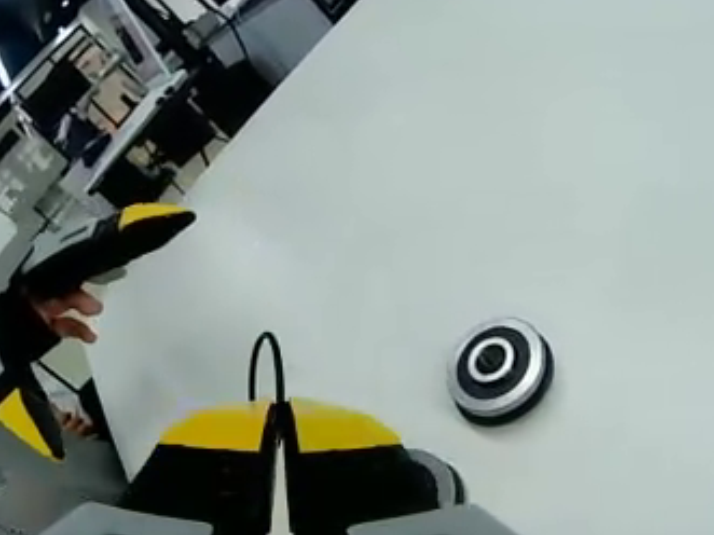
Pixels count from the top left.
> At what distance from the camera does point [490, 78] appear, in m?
Seen from the camera, point [490, 78] lies at a depth of 0.326 m.
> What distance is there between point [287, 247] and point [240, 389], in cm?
From point [287, 247] to point [240, 389] it is 12.2 cm.
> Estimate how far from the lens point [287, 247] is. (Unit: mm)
The depth of point [287, 247] is 354 mm.
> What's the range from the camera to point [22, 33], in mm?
Point [22, 33] is at a depth of 3468 mm.
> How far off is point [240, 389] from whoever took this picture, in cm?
Point [240, 389] appears at a camera distance of 28.0 cm.
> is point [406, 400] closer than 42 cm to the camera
yes
